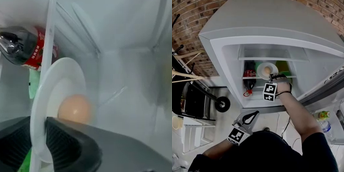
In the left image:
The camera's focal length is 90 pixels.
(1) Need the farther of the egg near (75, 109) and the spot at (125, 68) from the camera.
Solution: It's the spot at (125, 68).
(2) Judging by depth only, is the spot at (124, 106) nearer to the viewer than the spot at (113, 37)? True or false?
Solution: false
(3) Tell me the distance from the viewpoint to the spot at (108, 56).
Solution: The camera is 14 inches from the spot at (108, 56).
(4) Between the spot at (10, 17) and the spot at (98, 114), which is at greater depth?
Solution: The more distant is the spot at (98, 114).
